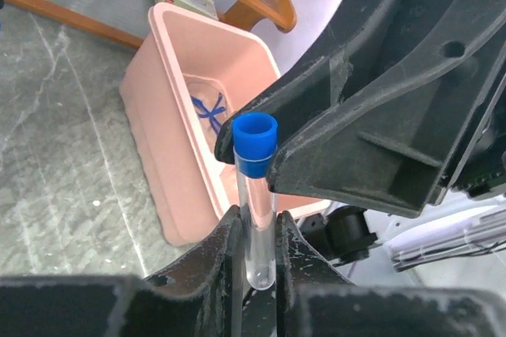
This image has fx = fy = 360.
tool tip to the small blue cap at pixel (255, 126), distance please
5.2 centimetres
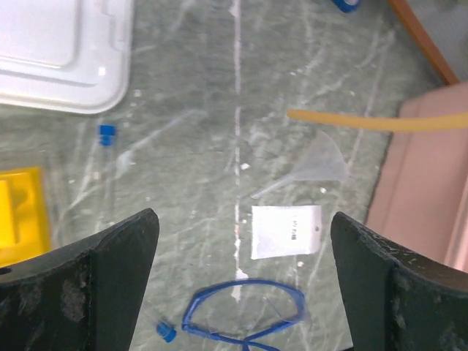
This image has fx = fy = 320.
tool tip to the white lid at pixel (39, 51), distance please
21.8 centimetres
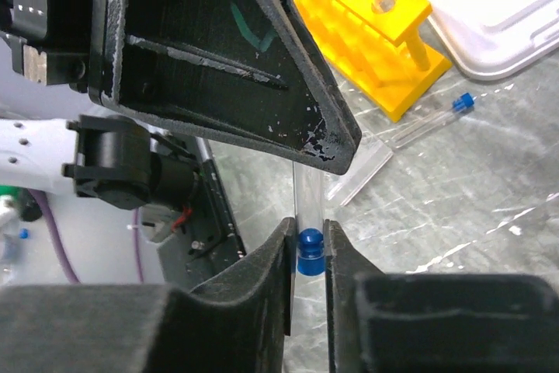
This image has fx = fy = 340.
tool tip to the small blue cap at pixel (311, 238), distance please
1.1 centimetres
